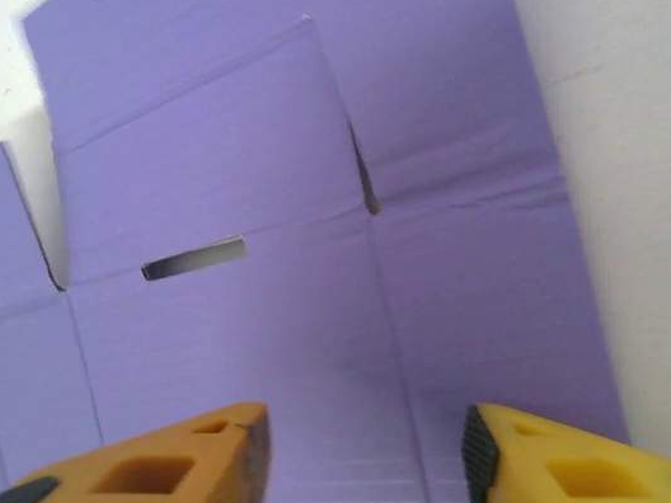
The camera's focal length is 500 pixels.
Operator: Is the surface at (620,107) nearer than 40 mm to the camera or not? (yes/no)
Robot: No.
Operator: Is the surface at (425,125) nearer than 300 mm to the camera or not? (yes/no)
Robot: Yes.
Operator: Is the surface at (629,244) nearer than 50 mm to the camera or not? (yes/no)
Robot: No.
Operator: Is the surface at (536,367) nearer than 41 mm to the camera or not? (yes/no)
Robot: No.
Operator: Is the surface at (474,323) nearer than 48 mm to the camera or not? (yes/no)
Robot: No.
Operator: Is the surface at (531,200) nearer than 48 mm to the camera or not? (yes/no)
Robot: No.
